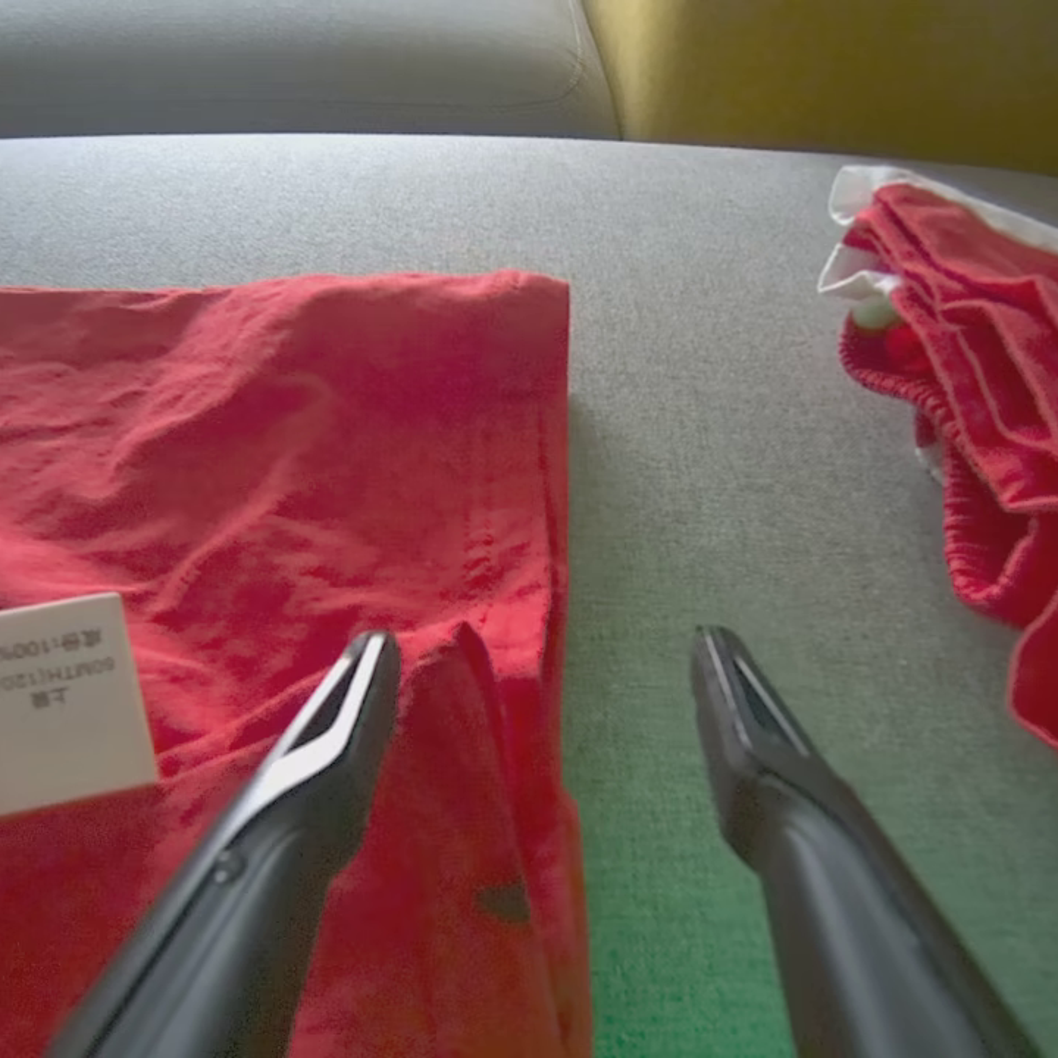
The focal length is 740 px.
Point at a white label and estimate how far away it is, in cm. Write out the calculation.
Pixel: (37, 659)
Opposite edges: (26, 606), (67, 799)
Apparent size = sqrt((67 - 26)^2 + (799 - 606)^2) = 197 px
Physical size: about 3.0 cm
Distance from the camera = focal length * physical size / apparent size = 740 * 3.0 / 197 = 11.3 cm
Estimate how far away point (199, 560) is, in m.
0.151
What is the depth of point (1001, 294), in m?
0.146
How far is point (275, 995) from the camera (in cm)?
6.6
